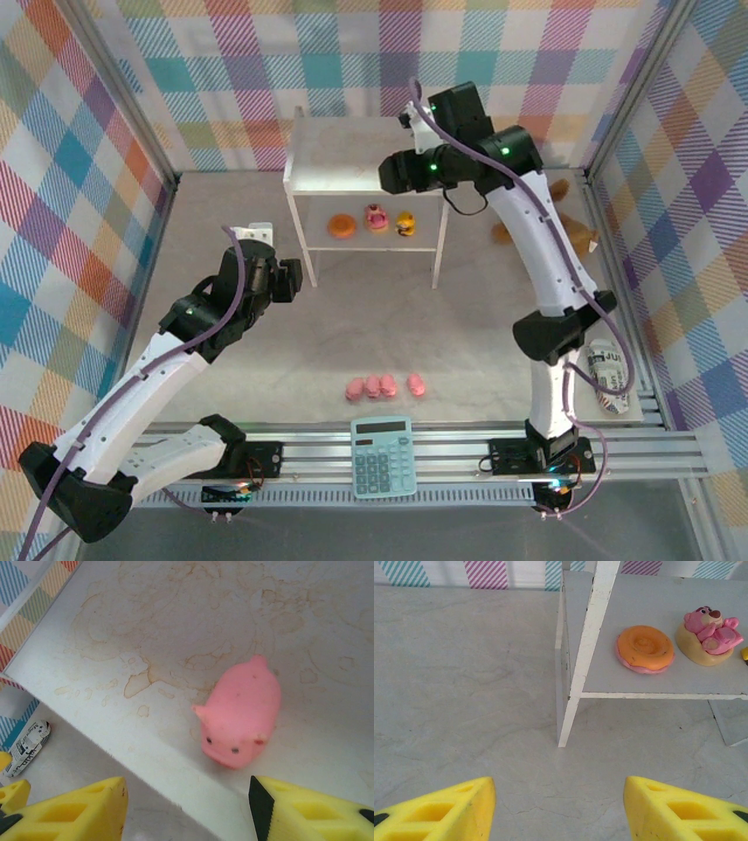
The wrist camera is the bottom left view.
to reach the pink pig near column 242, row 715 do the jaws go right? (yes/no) yes
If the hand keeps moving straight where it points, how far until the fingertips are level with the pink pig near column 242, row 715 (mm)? 12 mm
